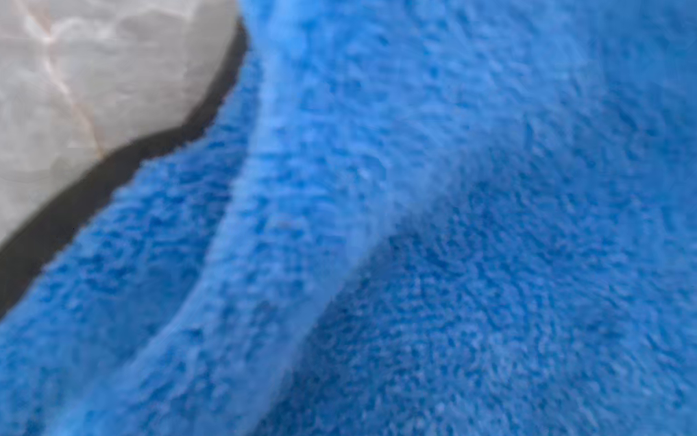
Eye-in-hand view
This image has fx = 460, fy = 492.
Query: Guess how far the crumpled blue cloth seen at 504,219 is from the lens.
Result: 84 millimeters.
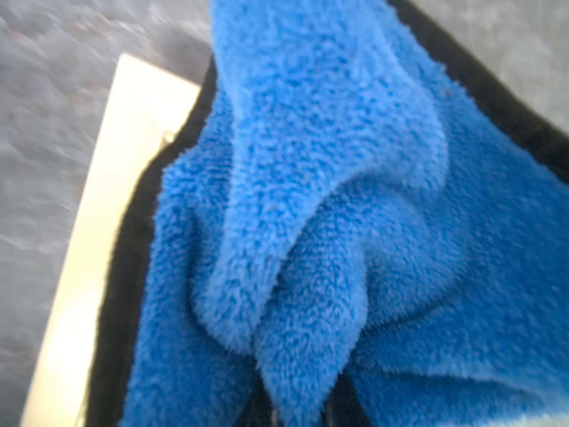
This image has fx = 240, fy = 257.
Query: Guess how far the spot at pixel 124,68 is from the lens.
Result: 96 millimeters.
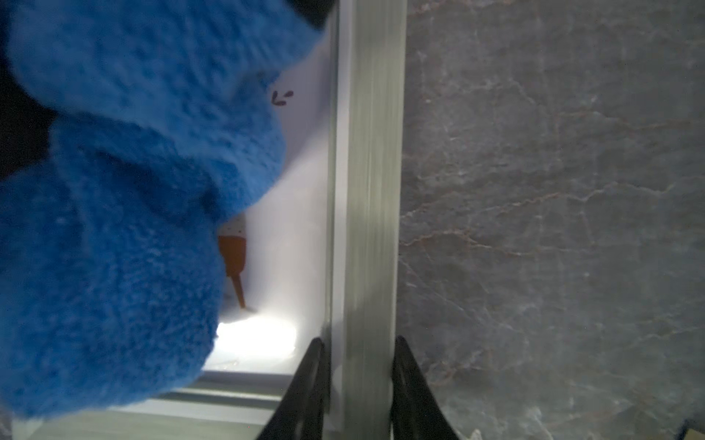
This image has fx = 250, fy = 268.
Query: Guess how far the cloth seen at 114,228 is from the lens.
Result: 62 millimeters.
